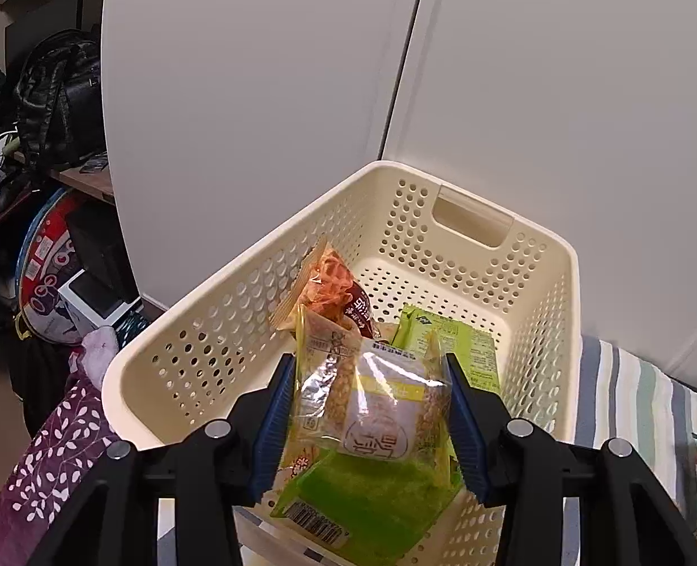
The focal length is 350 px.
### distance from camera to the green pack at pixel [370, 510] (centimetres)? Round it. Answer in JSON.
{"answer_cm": 12}

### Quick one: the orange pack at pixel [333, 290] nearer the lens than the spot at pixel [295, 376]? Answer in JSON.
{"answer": false}

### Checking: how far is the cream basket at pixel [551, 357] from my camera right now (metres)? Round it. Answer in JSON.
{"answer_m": 0.18}

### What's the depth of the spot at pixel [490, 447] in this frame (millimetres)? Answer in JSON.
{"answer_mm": 72}

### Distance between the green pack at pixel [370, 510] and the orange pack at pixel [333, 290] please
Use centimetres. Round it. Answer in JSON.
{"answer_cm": 14}

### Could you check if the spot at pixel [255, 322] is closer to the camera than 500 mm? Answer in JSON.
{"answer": true}

